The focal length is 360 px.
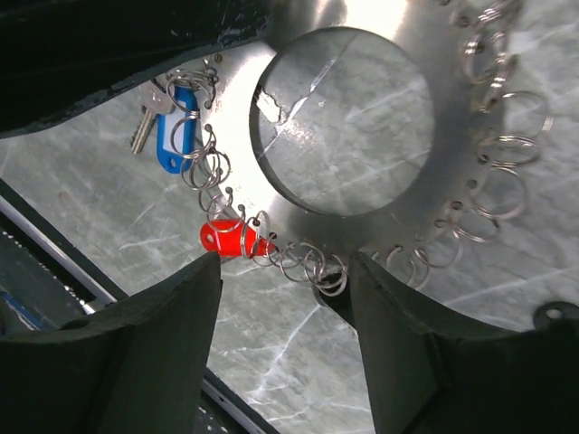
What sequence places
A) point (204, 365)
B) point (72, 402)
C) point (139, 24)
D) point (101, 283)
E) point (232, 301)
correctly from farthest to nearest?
point (101, 283), point (232, 301), point (204, 365), point (139, 24), point (72, 402)

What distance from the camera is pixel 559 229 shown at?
15.5 cm

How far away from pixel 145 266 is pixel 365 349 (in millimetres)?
177

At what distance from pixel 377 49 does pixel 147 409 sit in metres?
0.15

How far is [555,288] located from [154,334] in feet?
0.57

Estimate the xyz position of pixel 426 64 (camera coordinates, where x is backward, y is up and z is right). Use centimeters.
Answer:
(-14.9, 6.3, 5.5)

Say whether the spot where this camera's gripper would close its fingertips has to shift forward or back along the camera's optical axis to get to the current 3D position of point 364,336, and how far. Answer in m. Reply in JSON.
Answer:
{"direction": "back", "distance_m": 0.032}

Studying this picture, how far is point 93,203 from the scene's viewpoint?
0.24 meters

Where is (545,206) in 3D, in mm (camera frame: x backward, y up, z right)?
(-153, 4, 109)

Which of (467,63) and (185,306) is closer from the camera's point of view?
(185,306)

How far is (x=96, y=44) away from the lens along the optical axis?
8.5 cm

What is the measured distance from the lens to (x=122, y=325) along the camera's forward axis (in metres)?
0.07

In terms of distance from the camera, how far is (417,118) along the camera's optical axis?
157mm

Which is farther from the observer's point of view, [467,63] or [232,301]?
[232,301]

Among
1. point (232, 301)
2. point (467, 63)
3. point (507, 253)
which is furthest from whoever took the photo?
point (232, 301)

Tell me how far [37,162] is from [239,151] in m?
0.15

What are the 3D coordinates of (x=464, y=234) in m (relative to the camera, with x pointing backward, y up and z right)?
(-0.168, -0.009, 0.080)

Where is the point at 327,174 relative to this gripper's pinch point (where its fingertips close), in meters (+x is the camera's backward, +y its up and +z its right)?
(-0.030, 0.039, 0.021)

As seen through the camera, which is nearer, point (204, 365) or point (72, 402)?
point (72, 402)

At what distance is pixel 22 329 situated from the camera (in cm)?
30.2

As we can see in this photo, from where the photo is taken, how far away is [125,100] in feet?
0.66

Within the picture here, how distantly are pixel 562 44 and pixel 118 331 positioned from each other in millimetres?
173

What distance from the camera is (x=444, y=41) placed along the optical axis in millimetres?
144

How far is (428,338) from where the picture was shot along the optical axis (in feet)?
0.20

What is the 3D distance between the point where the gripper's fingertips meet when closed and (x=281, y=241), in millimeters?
49

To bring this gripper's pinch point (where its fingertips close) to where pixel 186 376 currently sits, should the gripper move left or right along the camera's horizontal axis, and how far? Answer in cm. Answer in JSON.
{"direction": "left", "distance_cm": 2.7}

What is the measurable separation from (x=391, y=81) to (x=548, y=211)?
0.292ft
